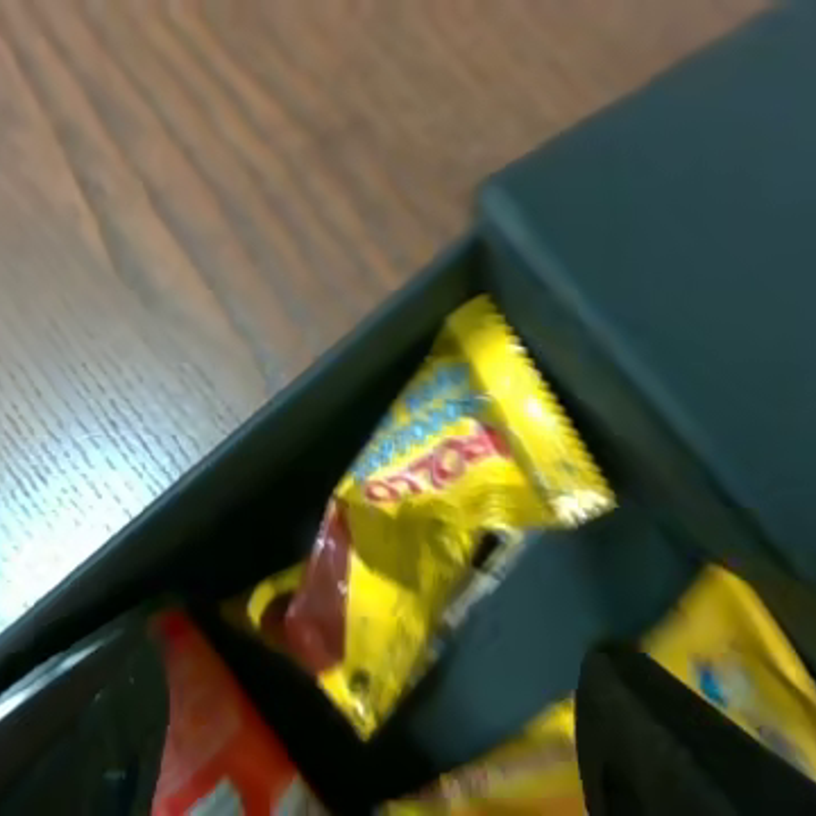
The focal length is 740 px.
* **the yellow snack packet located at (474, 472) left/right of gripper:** right
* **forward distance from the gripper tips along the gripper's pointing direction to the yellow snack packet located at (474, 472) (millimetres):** 66
